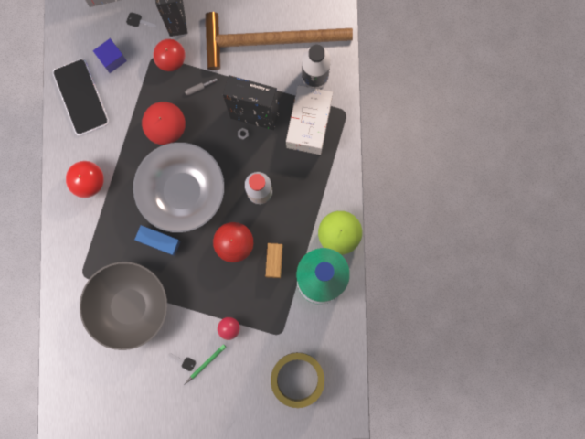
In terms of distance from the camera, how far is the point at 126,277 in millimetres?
1684

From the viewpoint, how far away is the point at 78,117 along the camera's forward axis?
1.729 metres

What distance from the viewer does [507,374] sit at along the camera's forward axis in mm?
2599

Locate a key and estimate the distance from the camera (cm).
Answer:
(137, 20), 175.7 cm

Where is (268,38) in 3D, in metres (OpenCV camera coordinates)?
(-0.047, -0.352, 1.728)

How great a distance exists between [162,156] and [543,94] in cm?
145.0

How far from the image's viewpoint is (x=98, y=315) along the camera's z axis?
1674 millimetres

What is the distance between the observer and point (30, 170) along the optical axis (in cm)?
268.2

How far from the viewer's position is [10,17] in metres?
2.740

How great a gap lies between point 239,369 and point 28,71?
1461 millimetres

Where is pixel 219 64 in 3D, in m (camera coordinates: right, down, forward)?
(-0.142, -0.303, 1.728)

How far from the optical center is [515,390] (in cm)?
259.4

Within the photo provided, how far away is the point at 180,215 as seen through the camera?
1706 millimetres

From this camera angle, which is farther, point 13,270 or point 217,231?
point 13,270

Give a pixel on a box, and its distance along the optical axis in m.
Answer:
(251, 101), 1.552 m

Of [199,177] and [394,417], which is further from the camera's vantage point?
[394,417]

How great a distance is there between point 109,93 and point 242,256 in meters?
0.425

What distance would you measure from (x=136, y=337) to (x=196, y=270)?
17.0 cm
